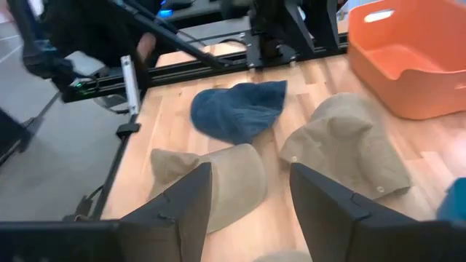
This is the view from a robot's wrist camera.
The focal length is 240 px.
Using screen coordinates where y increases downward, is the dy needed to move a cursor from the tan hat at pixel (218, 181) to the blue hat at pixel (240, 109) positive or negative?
negative
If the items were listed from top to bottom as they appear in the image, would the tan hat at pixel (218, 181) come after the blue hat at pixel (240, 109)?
yes
